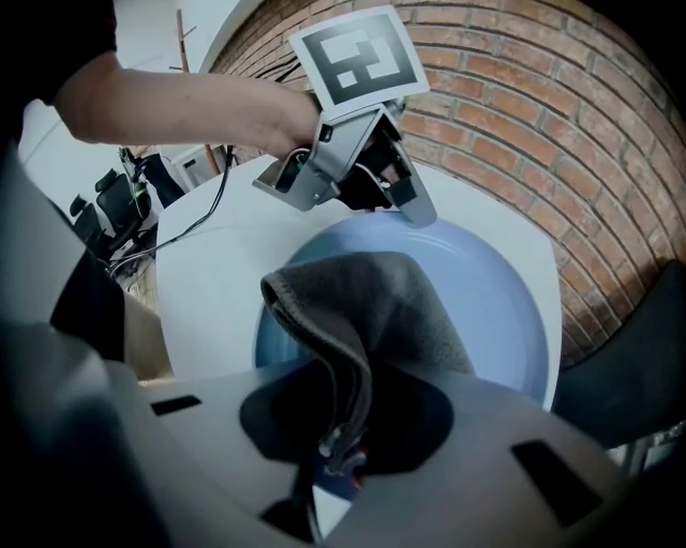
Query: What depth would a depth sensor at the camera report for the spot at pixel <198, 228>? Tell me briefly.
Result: Close to 261 mm.
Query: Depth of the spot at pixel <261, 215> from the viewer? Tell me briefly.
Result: It's 260 mm away.
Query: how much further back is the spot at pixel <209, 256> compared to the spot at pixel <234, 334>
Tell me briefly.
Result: 65 mm more distance.
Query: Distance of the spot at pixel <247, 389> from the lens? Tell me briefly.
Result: The spot at pixel <247, 389> sits about 54 mm away.
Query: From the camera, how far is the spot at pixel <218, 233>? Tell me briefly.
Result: The depth is 245 mm.
